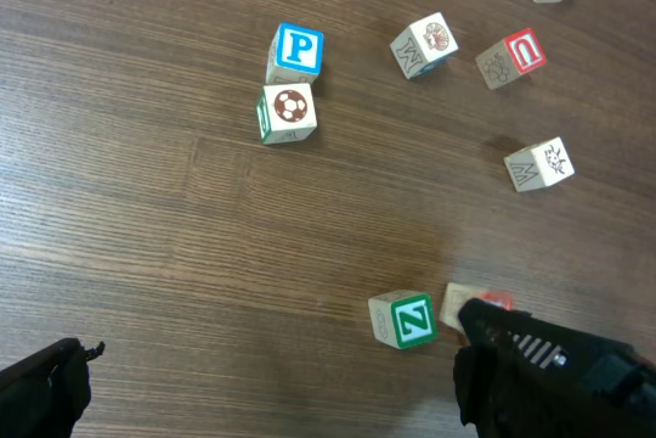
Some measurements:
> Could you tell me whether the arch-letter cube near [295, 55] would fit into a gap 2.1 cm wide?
No.
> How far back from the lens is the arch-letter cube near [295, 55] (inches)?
About 9.9 in.
